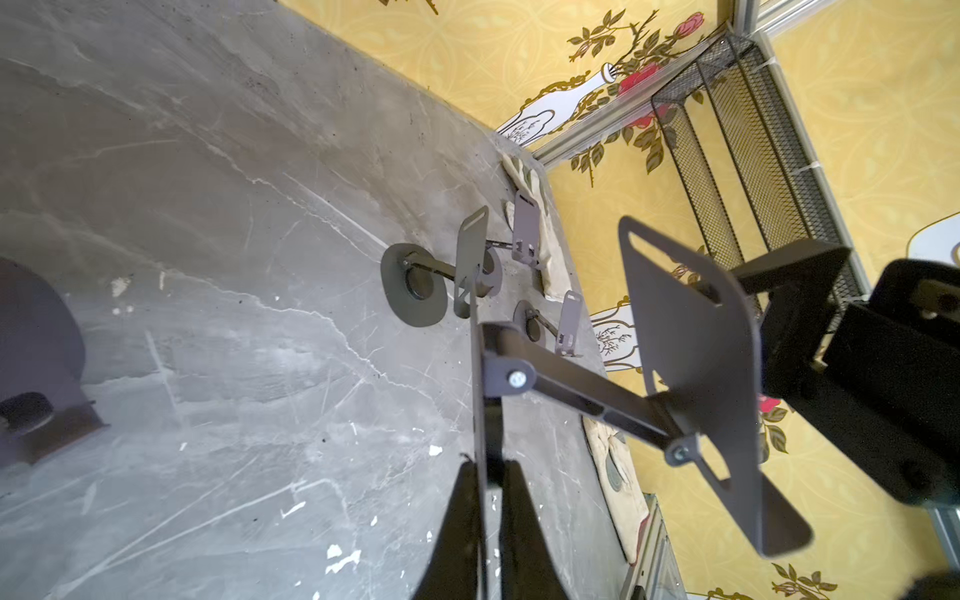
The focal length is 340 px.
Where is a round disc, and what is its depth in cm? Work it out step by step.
Location: (418, 311)
Edge pixels: (403, 243), (424, 326)
Apparent size = √((424 − 403)² + (326 − 243)²) = 86 px
Physical size ≈ 8.1 cm
Distance = focal length × physical size ÷ apparent size = 340 × 8.1 ÷ 86 = 32.0 cm
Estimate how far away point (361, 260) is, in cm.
29.5
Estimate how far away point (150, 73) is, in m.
0.21
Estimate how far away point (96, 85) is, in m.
0.19
